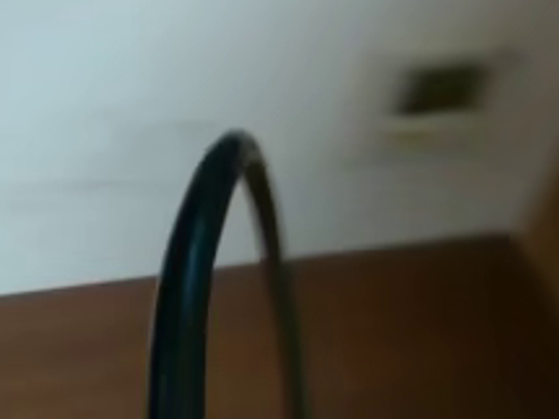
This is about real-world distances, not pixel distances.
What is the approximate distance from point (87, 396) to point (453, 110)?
399 millimetres

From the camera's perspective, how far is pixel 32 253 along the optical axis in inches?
28.27

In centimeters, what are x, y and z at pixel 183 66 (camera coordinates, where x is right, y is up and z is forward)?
(-7.3, 10.6, 62.7)

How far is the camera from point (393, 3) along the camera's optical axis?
65.2 centimetres

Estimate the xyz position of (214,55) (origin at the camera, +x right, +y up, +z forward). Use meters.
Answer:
(-0.050, 0.114, 0.628)

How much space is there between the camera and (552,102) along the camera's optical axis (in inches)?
31.58

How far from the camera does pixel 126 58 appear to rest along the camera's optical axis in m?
0.602

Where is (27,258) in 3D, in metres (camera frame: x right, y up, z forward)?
(-0.222, -0.043, 0.721)

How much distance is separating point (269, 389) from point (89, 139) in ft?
0.894

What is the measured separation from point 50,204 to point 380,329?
33.7 centimetres

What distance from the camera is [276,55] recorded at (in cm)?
65.0

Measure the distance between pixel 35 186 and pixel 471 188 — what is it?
432 mm

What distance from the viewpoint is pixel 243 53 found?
0.635 meters

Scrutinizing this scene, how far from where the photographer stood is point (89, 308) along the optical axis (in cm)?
76.7

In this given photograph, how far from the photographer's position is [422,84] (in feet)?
2.348

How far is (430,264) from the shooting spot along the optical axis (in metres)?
0.892
